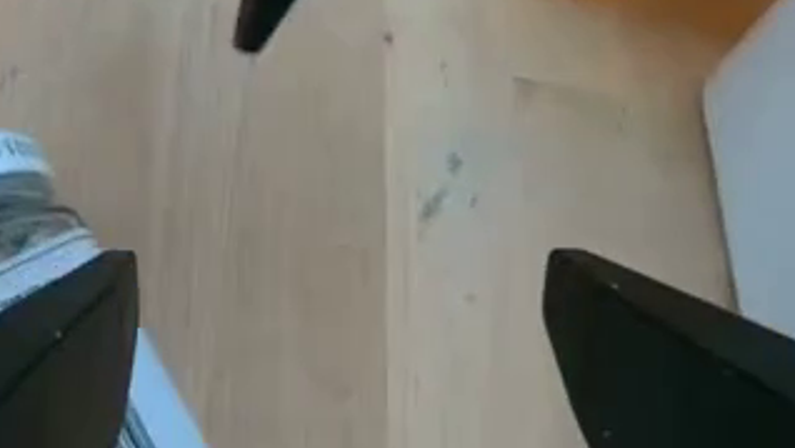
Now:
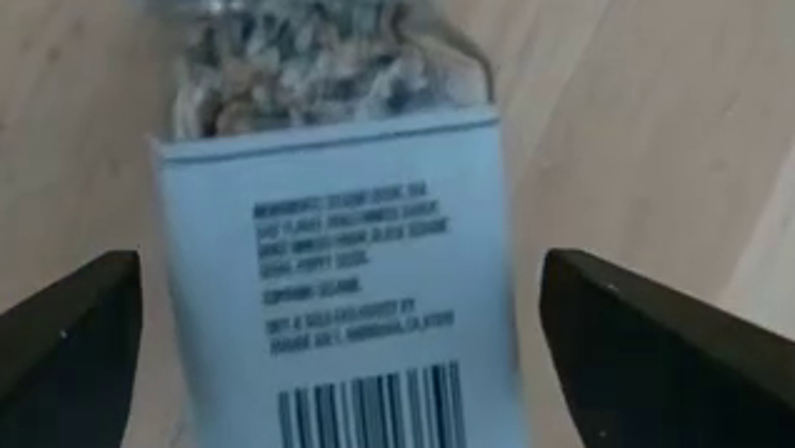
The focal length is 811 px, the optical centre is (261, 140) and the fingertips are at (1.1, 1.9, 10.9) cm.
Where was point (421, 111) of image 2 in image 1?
[31, 247]
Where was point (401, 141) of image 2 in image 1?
[24, 265]
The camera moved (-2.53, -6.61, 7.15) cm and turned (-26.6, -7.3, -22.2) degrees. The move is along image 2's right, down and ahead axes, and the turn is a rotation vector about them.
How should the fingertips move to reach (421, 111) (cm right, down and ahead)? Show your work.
Match in image 1: (31, 247)
Lens distortion: small
Corrected for the turn = (31, 247) rotated by (26.6, 7.3, 22.2) degrees = (178, -211)
Parallax in y = -211 − 111 = -322 px
Pixels from centre = -211 − 140 = -351 px
Depth = (focal length × move down − pixels from centre × move ahead) / parallax = (811 × (-6.61) − (-351) × 7.15) / (-322) = (-5360.71 − (-2509.65)) / (-322) = -2851.06 / (-322) = 8.9 cm
Right of the camera = (x − centre x) × depth / focal length = (421 − 261) × 8.9 / 811 = 1.8 cm
Down from the camera = (y − centre y) × depth / focal length = (111 − 140) × 8.9 / 811 = -0.3 cm
From the fingertips = (right, down, depth) − fingertips = (1.8, -0.3, 8.9) − (1.1, 1.9, 10.9) = (0.7, -2.2, -2.0) cm
Would the fingertips close on that exact spot? no
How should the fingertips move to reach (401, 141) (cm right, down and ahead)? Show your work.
Match in image 1: (24, 265)
Lens distortion: small
Corrected for the turn = (24, 265) rotated by (26.6, 7.3, 22.2) degrees = (166, -194)
Parallax in y = -194 − 141 = -335 px
Pixels from centre = -194 − 140 = -334 px
Depth = (focal length × move down − pixels from centre × move ahead) / parallax = (811 × (-6.61) − (-334) × 7.15) / (-335) = (-5360.71 − (-2388.1)) / (-335) = -2972.61 / (-335) = 8.9 cm
Right of the camera = (x − centre x) × depth / focal length = (401 − 261) × 8.9 / 811 = 1.5 cm
Down from the camera = (y − centre y) × depth / focal length = (141 − 140) × 8.9 / 811 = 0.0 cm
From the fingertips = (right, down, depth) − fingertips = (1.5, 0.0, 8.9) − (1.1, 1.9, 10.9) = (0.4, -1.9, -2.0) cm
Would the fingertips close on that exact spot? no
